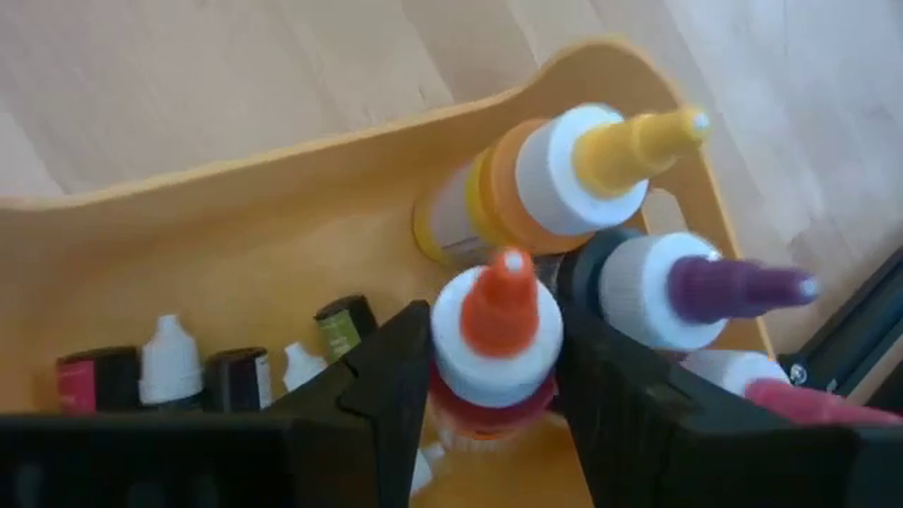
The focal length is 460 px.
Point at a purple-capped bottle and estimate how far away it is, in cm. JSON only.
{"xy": [706, 288], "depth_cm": 9.0}
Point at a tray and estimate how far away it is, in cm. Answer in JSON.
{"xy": [284, 157], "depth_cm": 11.4}
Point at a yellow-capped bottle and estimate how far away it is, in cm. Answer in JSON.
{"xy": [593, 162], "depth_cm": 9.5}
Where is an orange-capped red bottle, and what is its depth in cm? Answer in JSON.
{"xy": [494, 325], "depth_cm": 7.8}
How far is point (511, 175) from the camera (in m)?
0.112
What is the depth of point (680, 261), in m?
0.098
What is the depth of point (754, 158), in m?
0.242
